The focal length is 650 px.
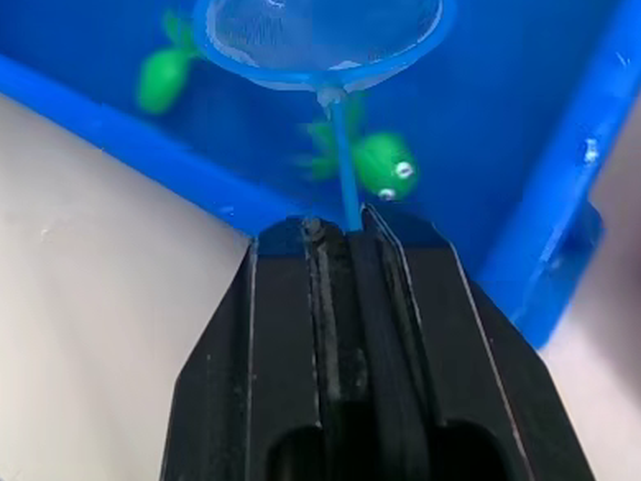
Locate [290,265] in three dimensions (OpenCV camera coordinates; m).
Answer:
(-0.003, 0.003, 0.072)

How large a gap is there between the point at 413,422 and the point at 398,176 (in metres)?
0.135

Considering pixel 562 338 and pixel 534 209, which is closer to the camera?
pixel 534 209

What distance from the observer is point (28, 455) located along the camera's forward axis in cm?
25.8

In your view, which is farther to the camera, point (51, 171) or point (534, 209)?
point (51, 171)

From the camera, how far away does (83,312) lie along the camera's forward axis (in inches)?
10.09

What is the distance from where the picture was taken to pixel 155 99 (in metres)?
0.224

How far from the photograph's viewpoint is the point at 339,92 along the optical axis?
16.5 centimetres

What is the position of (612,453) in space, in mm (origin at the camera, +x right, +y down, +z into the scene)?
(84, 61, 186)

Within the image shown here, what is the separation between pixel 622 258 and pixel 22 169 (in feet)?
0.799

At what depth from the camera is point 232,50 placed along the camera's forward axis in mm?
184

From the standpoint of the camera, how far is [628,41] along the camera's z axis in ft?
0.421

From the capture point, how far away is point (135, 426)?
23.8 centimetres

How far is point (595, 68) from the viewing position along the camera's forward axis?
132mm

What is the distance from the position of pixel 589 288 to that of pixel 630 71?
82 millimetres

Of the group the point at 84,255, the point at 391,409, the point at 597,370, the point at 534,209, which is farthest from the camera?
the point at 84,255

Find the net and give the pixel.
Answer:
(322, 9)
